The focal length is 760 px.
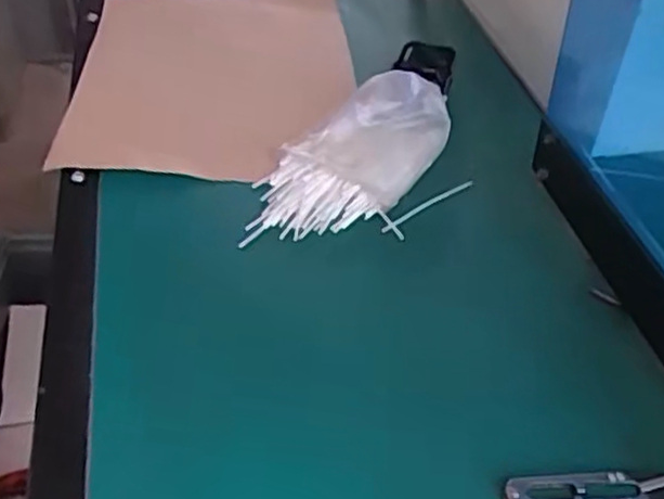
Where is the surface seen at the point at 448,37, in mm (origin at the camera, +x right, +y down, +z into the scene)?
(115, -207, 747)

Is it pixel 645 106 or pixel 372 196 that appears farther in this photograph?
pixel 645 106

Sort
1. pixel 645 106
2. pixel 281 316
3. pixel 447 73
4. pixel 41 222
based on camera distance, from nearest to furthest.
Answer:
pixel 281 316
pixel 645 106
pixel 447 73
pixel 41 222

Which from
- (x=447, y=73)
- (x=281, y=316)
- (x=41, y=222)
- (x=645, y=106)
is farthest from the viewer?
(x=41, y=222)

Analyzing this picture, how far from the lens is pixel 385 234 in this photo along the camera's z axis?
55.9cm

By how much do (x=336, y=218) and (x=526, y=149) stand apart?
174 millimetres

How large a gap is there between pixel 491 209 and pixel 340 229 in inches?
4.83

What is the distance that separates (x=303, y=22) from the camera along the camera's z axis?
810 mm

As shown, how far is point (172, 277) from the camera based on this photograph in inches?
22.12

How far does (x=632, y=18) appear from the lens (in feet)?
1.941

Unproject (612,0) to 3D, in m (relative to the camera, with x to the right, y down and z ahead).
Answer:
(0.222, -0.196, 0.602)

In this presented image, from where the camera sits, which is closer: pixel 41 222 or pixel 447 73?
pixel 447 73

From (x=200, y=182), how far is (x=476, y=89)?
275 millimetres

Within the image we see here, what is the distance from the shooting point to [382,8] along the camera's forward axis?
2.706ft

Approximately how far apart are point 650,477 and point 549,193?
0.244 meters

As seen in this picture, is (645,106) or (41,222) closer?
(645,106)

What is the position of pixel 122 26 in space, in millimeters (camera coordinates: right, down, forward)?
(-222, -237, 821)

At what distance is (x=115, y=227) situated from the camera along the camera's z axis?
0.572 meters

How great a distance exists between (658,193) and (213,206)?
0.343 metres

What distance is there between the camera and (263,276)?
0.556 meters

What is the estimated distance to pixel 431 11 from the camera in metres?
0.802

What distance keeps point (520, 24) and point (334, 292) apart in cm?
33.7

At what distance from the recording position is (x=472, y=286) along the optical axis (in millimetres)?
544
